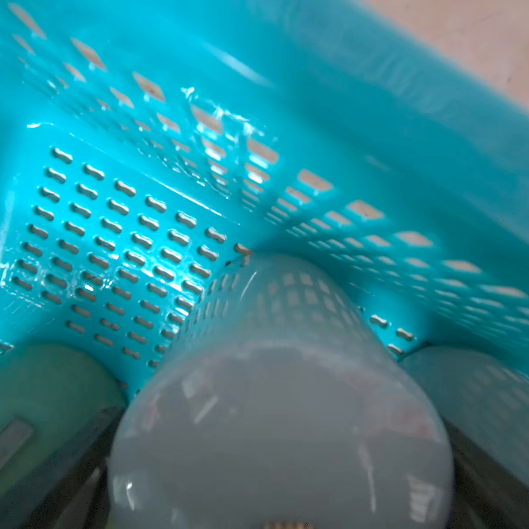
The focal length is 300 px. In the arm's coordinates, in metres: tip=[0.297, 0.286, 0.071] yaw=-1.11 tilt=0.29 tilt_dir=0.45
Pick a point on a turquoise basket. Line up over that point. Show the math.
Turquoise basket: at (74, 151)
Going straight down, the gripper lands at: (262, 342)
Gap right in the picture ≈ -0.087 m
Gap up in the picture ≈ 0.089 m
Picture right, in the arm's axes = (cos(yaw), sin(yaw)) = (cos(-1.11), sin(-1.11)) = (0.445, -0.896)
Picture up, in the arm's axes = (-sin(yaw), cos(yaw)) = (0.896, 0.445)
Move = gap right * picture right + gap up * picture up = -0.087 * (0.445, -0.896) + 0.089 * (0.896, 0.445) = (0.041, 0.118) m
Goal = tip + move = (0.297, 0.286) + (0.041, 0.118) = (0.338, 0.404) m
Distance to move = sqrt(0.041^2 + 0.118^2) = 0.125 m
Lined up before moving (within 0.02 m)? 0.125 >= 0.02, so no
